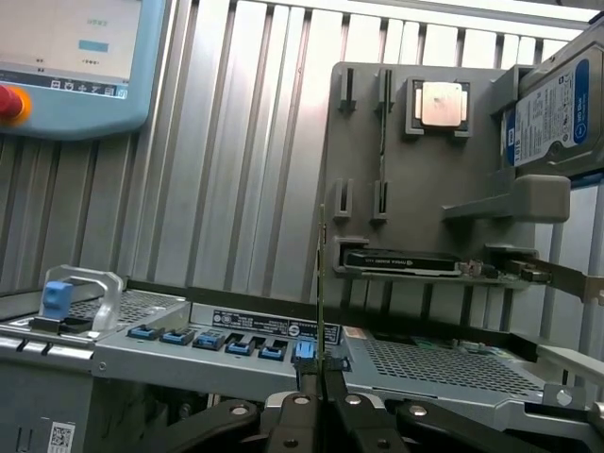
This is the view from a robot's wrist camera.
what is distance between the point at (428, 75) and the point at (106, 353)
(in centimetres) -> Around 36 cm
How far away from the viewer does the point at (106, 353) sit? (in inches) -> Around 8 in
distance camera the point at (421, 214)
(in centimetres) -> Around 36 cm
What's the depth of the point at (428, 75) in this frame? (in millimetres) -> Around 368 mm
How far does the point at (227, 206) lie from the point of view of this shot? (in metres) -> Around 0.38 m
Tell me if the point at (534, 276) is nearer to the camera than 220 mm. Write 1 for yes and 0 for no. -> 0
